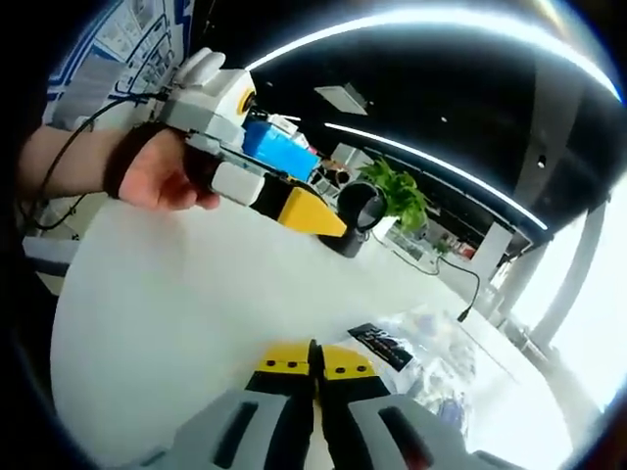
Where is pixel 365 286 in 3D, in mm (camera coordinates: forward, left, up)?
(294, -58, -65)

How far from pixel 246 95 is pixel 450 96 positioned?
9.918 feet

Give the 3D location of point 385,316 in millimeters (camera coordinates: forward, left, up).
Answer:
(235, -72, -91)

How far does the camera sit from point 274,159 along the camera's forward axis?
0.55 m

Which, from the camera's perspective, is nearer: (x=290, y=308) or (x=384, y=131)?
(x=290, y=308)

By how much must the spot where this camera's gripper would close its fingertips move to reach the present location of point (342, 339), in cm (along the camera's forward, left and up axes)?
(2.8, -0.2, -2.4)

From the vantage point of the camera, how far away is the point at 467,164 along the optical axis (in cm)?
303.1

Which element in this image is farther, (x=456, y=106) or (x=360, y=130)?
(x=360, y=130)

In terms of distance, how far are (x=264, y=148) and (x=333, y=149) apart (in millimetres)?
5758

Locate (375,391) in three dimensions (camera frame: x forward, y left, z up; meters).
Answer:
(0.061, -0.018, -0.056)

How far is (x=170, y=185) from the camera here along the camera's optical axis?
0.427ft

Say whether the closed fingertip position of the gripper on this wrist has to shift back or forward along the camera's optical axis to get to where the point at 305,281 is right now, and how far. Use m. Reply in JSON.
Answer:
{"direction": "forward", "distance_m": 0.083}

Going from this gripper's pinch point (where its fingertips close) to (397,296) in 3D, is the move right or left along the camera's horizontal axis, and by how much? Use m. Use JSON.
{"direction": "right", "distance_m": 0.109}

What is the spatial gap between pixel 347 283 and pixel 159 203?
0.23 m

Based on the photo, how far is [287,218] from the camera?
13.3 centimetres

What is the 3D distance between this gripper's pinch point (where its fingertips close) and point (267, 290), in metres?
0.07

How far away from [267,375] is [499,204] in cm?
515.3

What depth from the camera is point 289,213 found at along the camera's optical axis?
132 mm

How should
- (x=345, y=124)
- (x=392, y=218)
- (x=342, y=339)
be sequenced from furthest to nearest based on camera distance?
(x=345, y=124) > (x=392, y=218) > (x=342, y=339)

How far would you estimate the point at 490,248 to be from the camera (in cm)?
400.2

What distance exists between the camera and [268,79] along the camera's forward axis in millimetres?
3997

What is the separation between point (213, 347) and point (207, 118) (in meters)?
0.14

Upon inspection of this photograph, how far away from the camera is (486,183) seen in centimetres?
294.5

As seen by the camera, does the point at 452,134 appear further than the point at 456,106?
Yes

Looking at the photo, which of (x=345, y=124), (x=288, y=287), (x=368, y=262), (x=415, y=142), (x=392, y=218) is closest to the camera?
(x=288, y=287)

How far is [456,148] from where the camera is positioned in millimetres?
2866

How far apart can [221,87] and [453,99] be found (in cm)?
306.0
